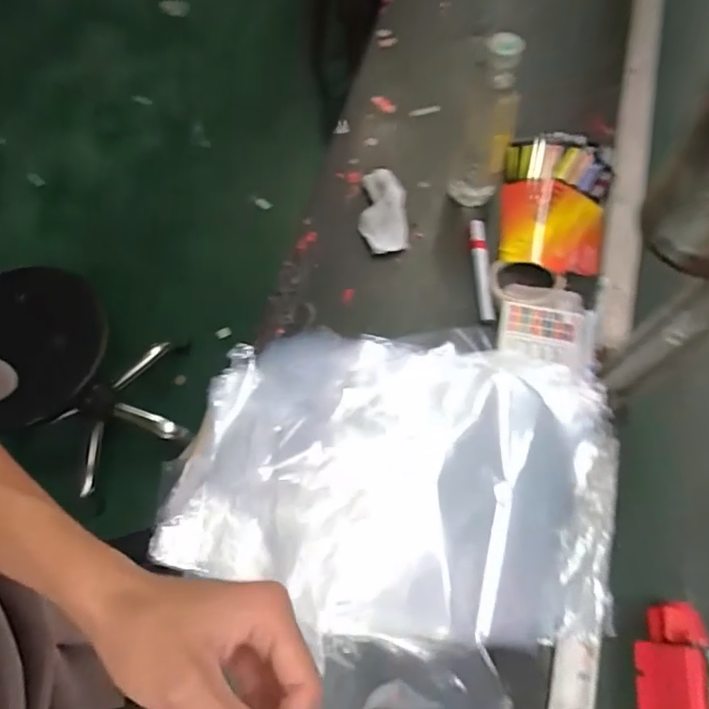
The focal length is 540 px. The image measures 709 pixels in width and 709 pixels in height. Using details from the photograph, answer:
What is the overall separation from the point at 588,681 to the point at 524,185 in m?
0.572

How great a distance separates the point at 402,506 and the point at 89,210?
1748 mm

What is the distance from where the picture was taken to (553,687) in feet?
1.697

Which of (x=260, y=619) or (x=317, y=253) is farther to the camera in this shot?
(x=317, y=253)

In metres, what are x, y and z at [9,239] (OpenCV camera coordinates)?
(-1.164, -0.387, 1.834)

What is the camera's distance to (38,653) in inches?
13.13

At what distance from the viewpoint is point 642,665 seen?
0.533 m

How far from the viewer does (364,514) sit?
0.559 meters

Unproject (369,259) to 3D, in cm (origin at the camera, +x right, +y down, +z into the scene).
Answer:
(2.0, -12.6, 71.8)

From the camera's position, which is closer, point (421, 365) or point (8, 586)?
point (8, 586)

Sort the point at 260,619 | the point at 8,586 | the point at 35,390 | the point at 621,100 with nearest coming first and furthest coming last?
the point at 260,619 → the point at 8,586 → the point at 621,100 → the point at 35,390

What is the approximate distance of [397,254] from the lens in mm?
713

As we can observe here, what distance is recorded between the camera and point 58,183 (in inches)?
71.96

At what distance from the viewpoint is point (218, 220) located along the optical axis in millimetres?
1972

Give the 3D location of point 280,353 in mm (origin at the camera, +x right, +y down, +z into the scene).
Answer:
(-86, -1, 627)

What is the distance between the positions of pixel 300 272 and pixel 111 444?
2.784 ft

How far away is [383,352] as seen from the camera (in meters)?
0.596

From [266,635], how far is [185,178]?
1.917m

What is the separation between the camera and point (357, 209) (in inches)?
29.11

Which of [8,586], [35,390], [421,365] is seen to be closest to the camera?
[8,586]

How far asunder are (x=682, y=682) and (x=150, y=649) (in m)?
0.499

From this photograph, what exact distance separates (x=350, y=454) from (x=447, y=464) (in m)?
0.102
